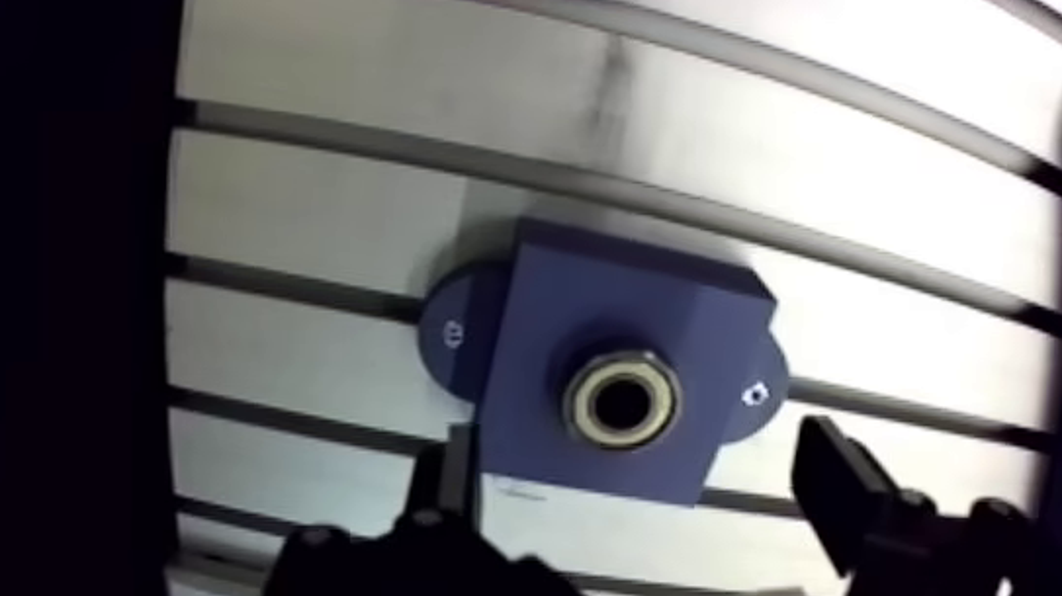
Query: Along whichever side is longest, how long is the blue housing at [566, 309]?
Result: Somewhere around 11.8 centimeters.
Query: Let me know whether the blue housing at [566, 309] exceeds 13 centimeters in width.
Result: no
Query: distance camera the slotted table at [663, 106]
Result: It's about 19.9 centimeters away.
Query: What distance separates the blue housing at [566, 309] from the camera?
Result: Around 20.2 centimeters.
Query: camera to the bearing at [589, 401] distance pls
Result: The bearing at [589, 401] sits about 20.7 centimeters away.
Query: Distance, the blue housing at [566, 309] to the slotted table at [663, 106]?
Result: I'd say 6.4 centimeters.
